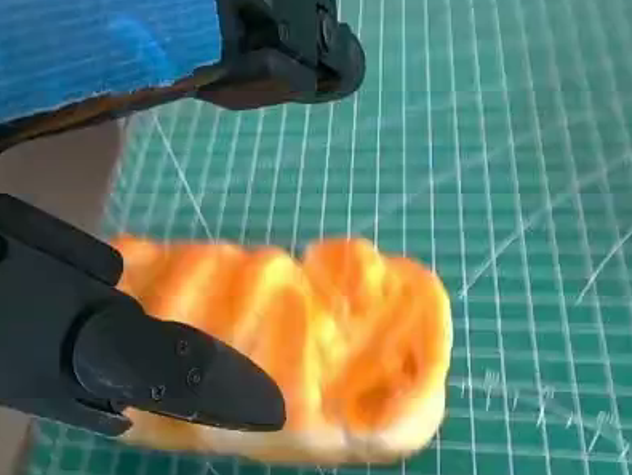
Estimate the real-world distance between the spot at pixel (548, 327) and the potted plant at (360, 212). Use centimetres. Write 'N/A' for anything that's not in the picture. N/A
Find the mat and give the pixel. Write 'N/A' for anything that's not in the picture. (557, 101)
